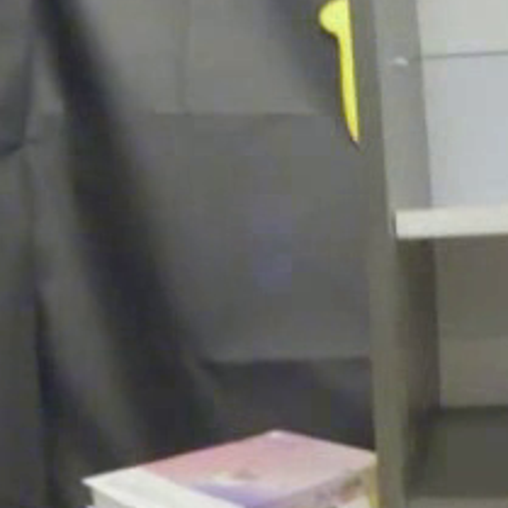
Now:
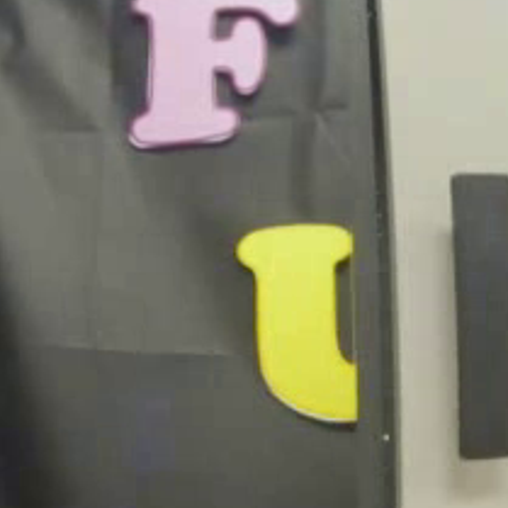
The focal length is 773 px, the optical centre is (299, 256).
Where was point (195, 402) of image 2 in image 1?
[284, 157]
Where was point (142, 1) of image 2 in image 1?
out of view
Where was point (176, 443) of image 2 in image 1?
[267, 202]
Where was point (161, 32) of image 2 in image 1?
out of view
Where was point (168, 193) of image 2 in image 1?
out of view
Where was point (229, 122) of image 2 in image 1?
out of view
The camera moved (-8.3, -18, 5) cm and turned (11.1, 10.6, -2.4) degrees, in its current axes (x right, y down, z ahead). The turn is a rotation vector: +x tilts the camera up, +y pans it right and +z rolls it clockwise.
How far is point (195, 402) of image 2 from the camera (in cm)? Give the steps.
Same point in image 1: (284, 157)
Lens distortion: too large to triangulate
Estimated depth ≈ 107.8 cm
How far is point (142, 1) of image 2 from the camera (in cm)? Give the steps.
Same point in image 1: out of view, so can't triangulate
Estimated depth ≈ 132.3 cm
